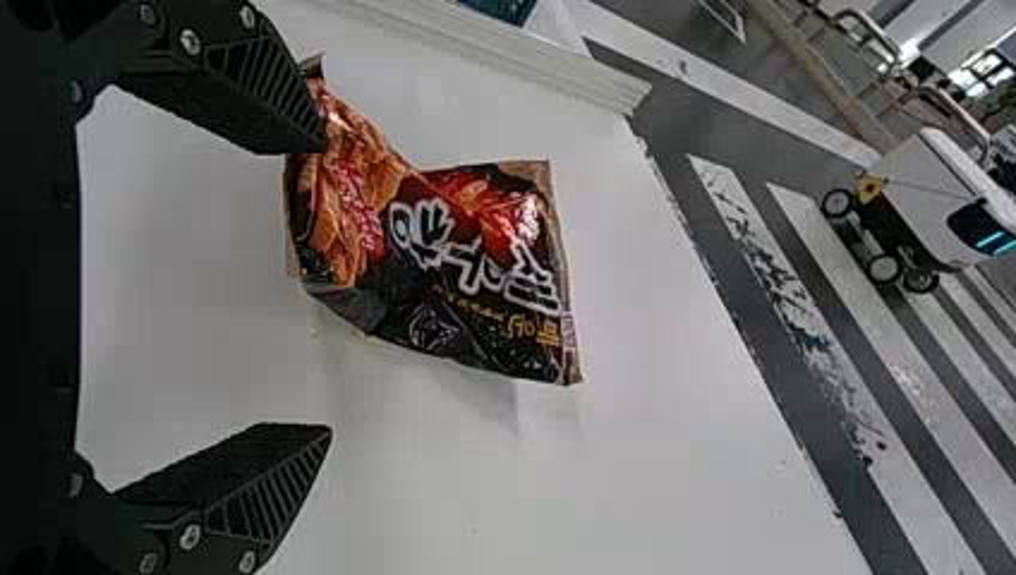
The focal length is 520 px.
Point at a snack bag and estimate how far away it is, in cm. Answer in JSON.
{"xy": [427, 245], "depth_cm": 29.0}
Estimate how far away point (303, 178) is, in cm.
23.2
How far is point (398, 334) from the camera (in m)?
0.29
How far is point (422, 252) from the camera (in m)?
0.29
